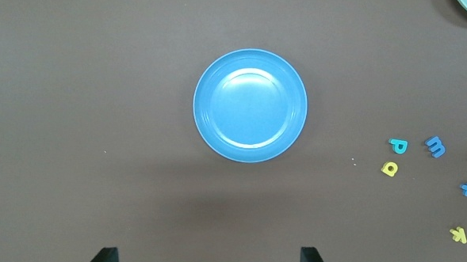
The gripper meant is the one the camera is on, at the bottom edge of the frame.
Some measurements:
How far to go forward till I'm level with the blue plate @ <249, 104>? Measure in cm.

39.6

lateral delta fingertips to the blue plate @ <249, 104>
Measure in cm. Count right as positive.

4.4

